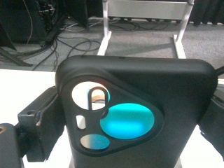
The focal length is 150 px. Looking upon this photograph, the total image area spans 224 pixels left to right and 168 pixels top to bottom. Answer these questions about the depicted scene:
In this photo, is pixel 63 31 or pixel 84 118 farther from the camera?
pixel 63 31

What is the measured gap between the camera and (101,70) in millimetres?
70

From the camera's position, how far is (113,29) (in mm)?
1803

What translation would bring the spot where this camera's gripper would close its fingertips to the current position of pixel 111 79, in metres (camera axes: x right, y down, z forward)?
(-0.011, -0.008, -0.042)

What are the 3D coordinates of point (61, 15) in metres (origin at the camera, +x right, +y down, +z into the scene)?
(-0.594, -0.812, 1.806)

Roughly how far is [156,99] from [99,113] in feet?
0.100

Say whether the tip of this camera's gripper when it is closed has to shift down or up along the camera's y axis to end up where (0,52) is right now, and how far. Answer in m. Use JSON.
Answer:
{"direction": "up", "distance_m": 0.264}

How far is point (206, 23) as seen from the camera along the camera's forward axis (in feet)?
6.068

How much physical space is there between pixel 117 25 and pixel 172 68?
1.918m

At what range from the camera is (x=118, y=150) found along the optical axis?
92mm

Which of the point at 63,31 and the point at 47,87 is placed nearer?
the point at 47,87

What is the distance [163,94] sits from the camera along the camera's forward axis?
0.243 feet

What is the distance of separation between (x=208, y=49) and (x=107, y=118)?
1.754 m

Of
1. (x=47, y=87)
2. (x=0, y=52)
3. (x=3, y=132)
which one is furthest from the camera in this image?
(x=0, y=52)

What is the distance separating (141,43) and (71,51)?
0.723 meters

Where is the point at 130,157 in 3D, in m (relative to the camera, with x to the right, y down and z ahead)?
(0.012, 0.047, 0.096)

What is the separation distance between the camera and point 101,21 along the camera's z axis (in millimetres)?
1933

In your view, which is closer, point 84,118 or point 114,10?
point 84,118

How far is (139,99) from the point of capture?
2.88 inches

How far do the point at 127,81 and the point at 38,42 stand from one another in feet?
5.557

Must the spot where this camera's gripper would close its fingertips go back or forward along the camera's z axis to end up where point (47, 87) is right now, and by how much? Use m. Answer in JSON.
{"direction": "forward", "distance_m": 0.228}

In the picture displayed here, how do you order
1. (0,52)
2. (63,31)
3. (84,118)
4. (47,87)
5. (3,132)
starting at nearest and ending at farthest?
(3,132) < (84,118) < (47,87) < (0,52) < (63,31)

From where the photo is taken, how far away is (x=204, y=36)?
1671 millimetres

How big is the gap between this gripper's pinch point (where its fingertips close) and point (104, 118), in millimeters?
35

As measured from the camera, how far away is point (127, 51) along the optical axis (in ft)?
4.939

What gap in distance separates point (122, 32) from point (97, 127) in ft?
5.820

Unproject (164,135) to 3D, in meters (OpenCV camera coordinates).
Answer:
(0.030, 0.030, 0.087)
